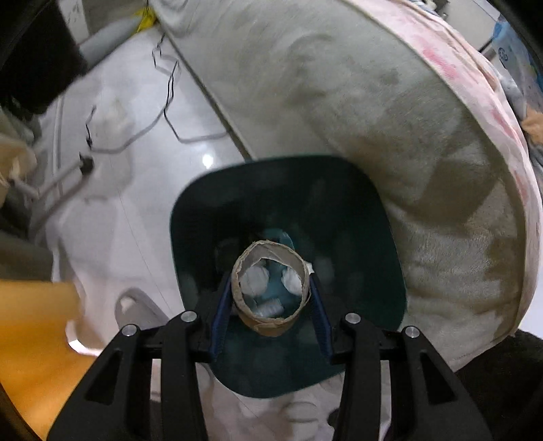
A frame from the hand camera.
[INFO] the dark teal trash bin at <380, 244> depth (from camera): 22.5 cm
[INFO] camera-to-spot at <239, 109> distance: 34.8 cm
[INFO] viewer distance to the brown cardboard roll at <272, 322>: 9.8 cm
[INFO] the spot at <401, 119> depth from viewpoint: 13.6 cm
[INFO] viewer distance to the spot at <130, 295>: 37.0 cm
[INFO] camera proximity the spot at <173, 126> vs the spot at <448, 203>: The spot at <448, 203>
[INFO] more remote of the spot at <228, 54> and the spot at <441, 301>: The spot at <228, 54>
